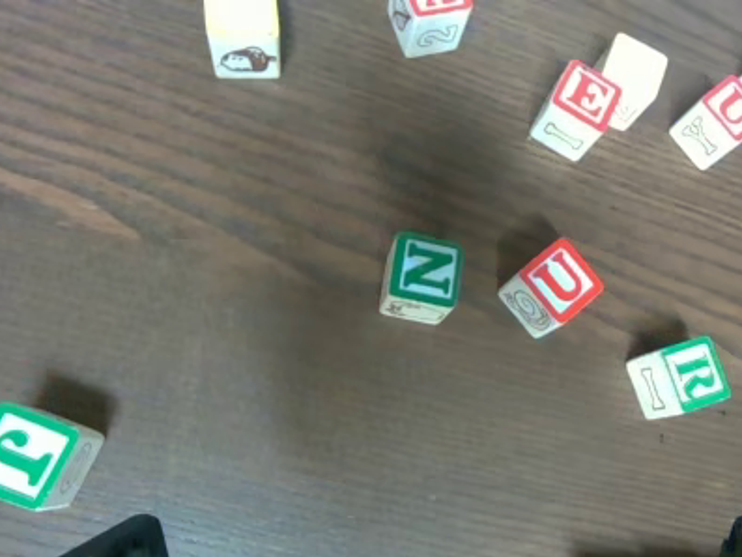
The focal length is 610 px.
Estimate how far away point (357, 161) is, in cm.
29.1
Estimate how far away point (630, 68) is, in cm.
30.0
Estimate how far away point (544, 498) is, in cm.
27.6
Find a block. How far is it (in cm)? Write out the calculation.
Pixel: (30, 458)
Opposite edges: (13, 503), (45, 413)
Span in the image = √((45 − 13)² + (503 − 413)²) = 96 px
True span ≈ 3.1 cm
Distance from the camera = focal length × true span / span in the image = 610 × 3.1 / 96 = 19.7 cm
